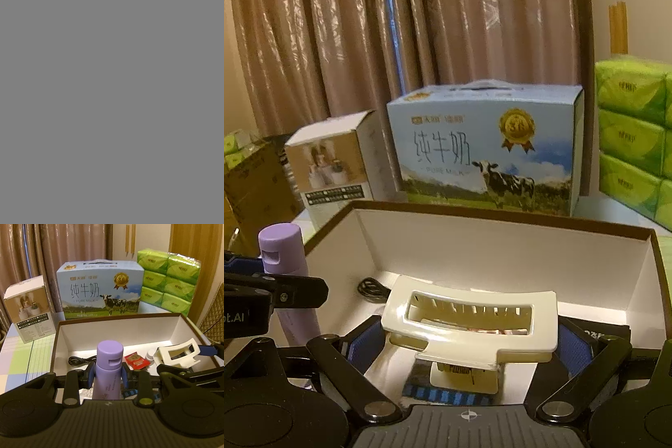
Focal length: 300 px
### How far away from the viewer does the bottle at 282,260 sit, in centimeters? Tell me briefly.
15.8 cm or so.

### How far away from the viewer does the surface at 480,246 sit, in centimeters? Tell me briefly.
32.5 cm or so.

### How far away from the viewer does the surface at 242,318 sit, in centimeters? Tell me briefly.
9.6 cm or so.

### How far away from the viewer does the surface at 413,358 sit, in centimeters? Tell me briefly.
29.7 cm or so.

